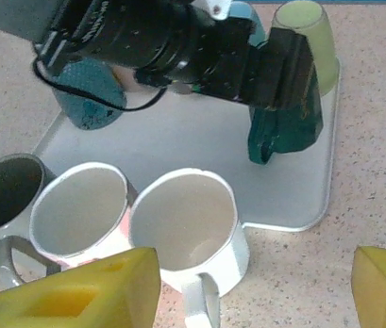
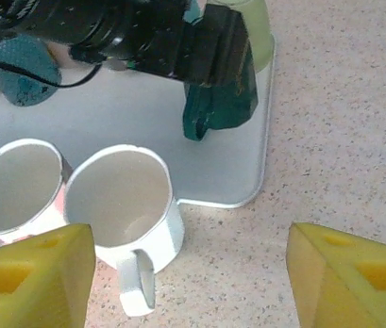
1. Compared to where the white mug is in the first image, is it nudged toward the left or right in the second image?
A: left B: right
A
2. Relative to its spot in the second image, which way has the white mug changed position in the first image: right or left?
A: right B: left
A
